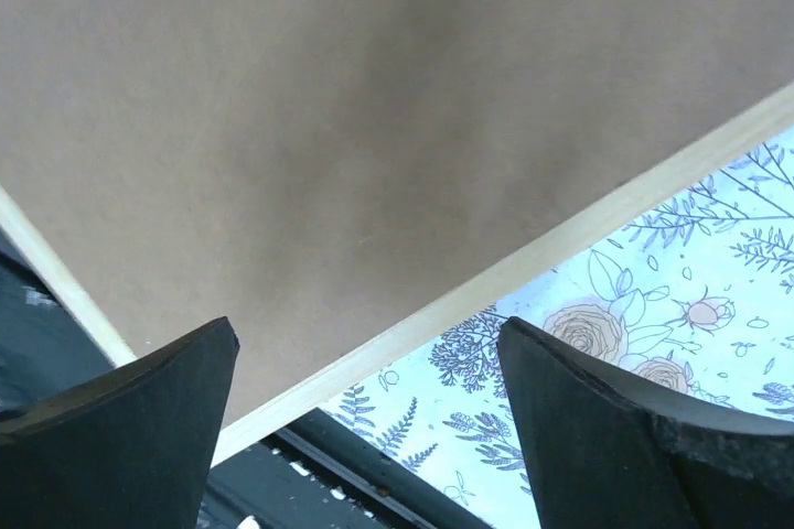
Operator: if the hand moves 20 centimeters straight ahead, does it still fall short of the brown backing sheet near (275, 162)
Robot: No.
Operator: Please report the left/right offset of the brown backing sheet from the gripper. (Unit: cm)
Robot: Left by 4.0 centimeters.
